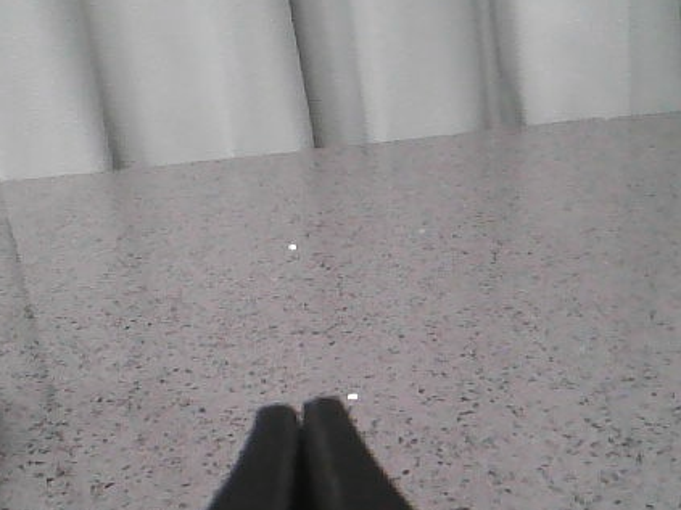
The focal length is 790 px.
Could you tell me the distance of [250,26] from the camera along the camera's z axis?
60.0cm

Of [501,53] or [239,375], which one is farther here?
[501,53]

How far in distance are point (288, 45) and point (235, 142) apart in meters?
0.09

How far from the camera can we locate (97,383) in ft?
1.07

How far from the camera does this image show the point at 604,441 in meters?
0.26

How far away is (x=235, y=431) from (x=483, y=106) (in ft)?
1.40

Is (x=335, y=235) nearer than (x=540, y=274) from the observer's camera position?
No

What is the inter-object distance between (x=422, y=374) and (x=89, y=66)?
439 millimetres

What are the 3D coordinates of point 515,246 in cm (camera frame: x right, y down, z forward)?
(9.1, -0.4, 41.5)

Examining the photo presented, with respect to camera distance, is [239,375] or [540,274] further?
[540,274]

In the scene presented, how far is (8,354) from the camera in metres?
0.36

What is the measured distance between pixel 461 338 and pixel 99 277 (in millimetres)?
212

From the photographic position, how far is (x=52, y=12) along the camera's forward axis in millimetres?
597

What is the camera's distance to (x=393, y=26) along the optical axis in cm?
60.5

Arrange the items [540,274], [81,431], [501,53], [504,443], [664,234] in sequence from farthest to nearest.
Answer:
[501,53]
[664,234]
[540,274]
[81,431]
[504,443]

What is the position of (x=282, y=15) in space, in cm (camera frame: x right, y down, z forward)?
(-4.5, -18.5, 60.5)

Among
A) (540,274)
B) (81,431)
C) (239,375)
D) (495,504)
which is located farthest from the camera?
(540,274)

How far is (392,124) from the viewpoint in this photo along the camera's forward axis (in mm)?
635

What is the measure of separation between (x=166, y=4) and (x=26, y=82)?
5.02 inches

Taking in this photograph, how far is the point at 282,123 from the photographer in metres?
0.63

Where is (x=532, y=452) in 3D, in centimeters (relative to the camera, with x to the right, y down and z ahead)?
(6.2, 6.4, 26.0)

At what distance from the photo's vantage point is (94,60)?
62.9 cm

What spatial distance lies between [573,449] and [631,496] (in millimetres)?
25
